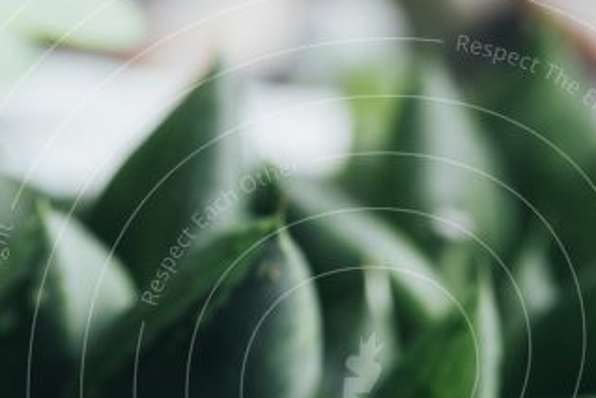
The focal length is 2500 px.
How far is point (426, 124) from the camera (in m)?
0.25
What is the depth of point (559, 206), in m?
0.24
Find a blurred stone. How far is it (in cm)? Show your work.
Location: (269, 15)
Edges: (148, 8), (404, 23)
Size in pixels = √((404 − 148)² + (23 − 8)²) = 256 px
Real size ≈ 3.4 cm
Depth = focal length × real size / size in pixels = 2500 × 3.4 / 256 = 33.2 cm
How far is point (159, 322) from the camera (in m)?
0.20
